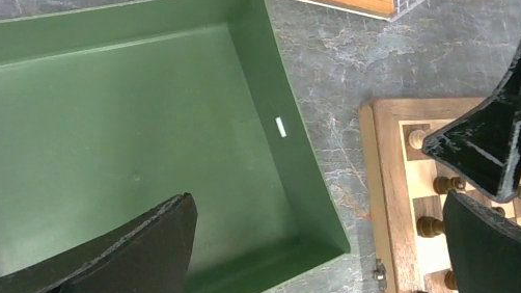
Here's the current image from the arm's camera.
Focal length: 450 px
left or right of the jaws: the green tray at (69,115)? Left
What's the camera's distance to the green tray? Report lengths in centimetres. 27.8 cm
